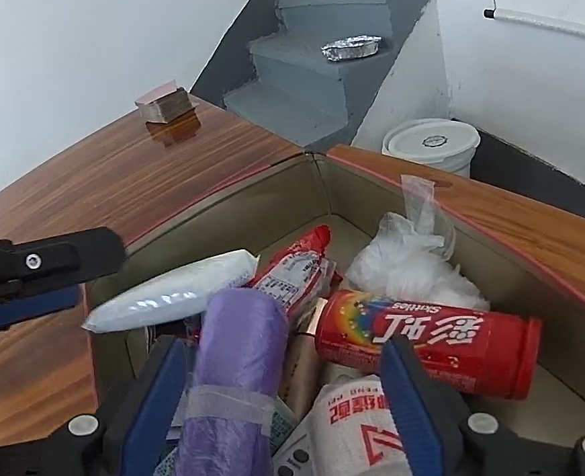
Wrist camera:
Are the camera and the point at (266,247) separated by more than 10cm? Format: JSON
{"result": true}

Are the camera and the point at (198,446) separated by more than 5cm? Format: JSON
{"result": true}

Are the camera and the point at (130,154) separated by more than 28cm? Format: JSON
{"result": true}

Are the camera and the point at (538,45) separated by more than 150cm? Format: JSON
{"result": false}

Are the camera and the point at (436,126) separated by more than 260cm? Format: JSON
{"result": false}

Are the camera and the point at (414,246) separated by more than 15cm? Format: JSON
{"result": true}

